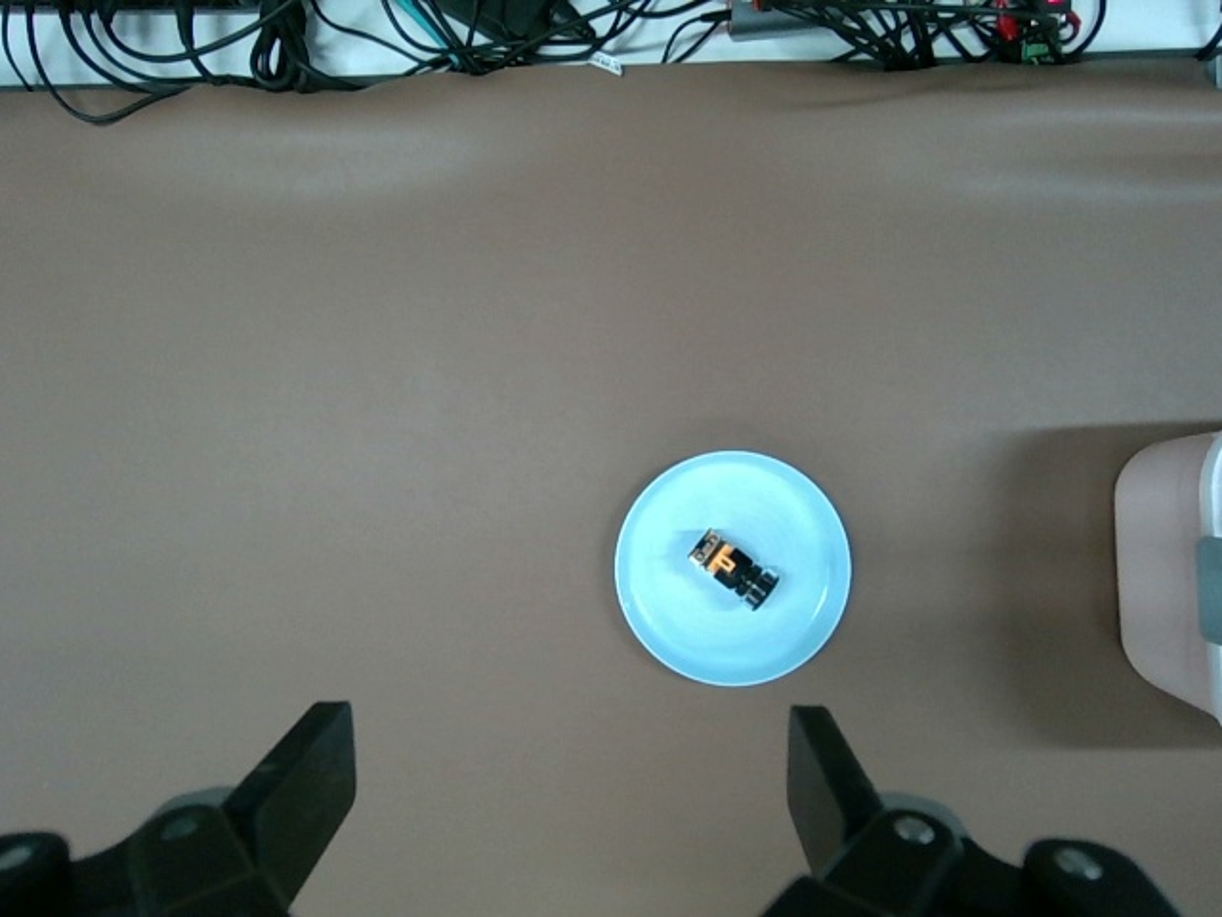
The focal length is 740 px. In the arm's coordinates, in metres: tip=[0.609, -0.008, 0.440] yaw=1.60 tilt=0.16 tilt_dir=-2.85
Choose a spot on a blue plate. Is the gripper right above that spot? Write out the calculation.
Blue plate: at (701, 631)
Going straight down, the gripper lands at: (628, 577)
Offset right in the picture ≈ 0.058 m
Offset up in the picture ≈ -0.045 m
Picture right, in the arm's axes = (cos(yaw), sin(yaw)) = (cos(1.60), sin(1.60)) = (-0.029, 1.000)
Picture up, in the arm's axes = (-sin(yaw), cos(yaw)) = (-1.000, -0.029)
Move = offset right * picture right + offset up * picture up = 0.058 * (-0.029, 1.000) + (-0.045) * (-1.000, -0.029) = (0.043, 0.059) m
Target = tip + move = (0.609, -0.008) + (0.043, 0.059) = (0.652, 0.051) m
Distance to move = sqrt(0.043^2 + 0.059^2) = 0.073 m
Lined up (within 0.02 m)? 0.073 >= 0.02, so no
